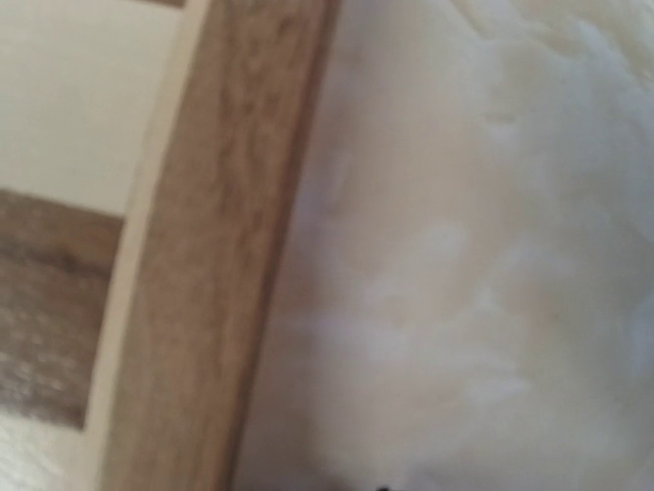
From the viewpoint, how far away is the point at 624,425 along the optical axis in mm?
111

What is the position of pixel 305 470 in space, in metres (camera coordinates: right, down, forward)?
(-0.003, 0.043, 0.096)

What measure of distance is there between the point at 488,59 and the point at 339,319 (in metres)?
0.062

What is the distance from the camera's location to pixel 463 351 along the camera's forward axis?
0.102 meters

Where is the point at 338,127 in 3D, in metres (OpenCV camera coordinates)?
(0.003, -0.022, 0.097)

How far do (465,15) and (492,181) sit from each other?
0.036m

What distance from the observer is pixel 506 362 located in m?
0.104

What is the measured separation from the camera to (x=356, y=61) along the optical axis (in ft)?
0.322

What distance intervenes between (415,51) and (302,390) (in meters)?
0.070

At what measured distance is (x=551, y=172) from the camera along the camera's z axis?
0.106m

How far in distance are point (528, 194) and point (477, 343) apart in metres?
0.033

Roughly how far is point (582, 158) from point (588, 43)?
0.091 feet

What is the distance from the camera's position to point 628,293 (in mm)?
111

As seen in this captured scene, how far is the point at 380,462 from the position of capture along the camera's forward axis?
0.325 feet

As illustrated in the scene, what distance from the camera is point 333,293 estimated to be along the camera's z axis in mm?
97

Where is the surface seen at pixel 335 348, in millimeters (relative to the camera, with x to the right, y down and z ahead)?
(3, 19, 97)

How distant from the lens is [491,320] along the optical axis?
104 millimetres
